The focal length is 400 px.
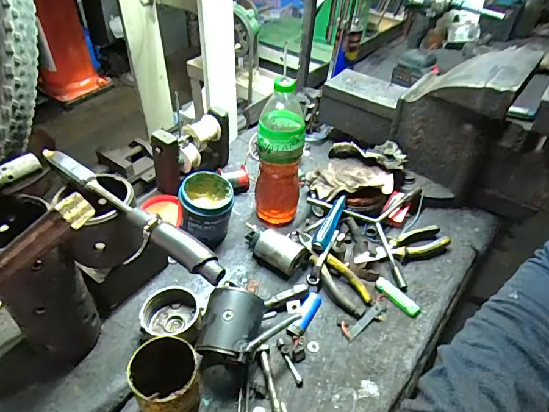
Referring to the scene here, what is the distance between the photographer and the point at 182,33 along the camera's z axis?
1.143 m

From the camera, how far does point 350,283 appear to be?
2.188 feet

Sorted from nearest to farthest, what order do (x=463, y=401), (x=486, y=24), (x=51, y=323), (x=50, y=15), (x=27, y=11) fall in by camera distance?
1. (x=463, y=401)
2. (x=27, y=11)
3. (x=51, y=323)
4. (x=50, y=15)
5. (x=486, y=24)

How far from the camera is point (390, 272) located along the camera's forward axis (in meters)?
0.688

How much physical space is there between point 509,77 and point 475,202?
0.237m

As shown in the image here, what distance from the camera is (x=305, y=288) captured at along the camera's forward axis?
2.089ft

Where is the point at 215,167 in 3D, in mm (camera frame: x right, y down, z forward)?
(-120, -79, 823)

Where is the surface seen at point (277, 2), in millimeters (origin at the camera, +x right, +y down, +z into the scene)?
(11, -658, 1301)

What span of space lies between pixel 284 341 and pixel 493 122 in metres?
0.529

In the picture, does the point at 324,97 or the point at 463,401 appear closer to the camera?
the point at 463,401

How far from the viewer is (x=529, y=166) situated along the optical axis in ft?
2.365

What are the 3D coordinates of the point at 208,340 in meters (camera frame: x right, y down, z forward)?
(-0.084, 0.170, 0.509)

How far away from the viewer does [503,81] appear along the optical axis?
65.5 centimetres

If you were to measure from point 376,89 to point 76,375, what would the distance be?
71.3cm

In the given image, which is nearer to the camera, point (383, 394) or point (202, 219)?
point (383, 394)

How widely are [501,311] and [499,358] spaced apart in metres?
0.049

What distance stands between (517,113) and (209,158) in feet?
2.921

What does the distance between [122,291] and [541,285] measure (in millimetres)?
524

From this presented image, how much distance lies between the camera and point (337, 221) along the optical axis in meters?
0.704

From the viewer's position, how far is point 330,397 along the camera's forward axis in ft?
1.794

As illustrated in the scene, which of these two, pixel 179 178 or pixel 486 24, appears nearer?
pixel 179 178

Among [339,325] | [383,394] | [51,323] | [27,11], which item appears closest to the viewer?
[27,11]

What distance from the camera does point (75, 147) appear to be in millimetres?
1793
